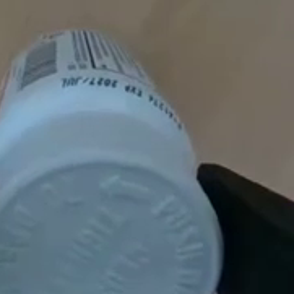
Straight-line distance, the white medicine bottle at (95,242) to point (54,179): 13 mm.
The distance between the lens and point (80,62) is 120 mm.
As for point (189,148) and the white medicine bottle at (95,242), the farther away is point (189,148).
Point (190,205) appears at a camera distance of 88 mm.
In the real scene, point (163,173) and point (80,62) are separated by 45 mm, point to point.
Taking depth into account, point (189,148) and point (190,205) are 22 mm apart.
Looking through the camera, point (208,78) is about 178 mm away.
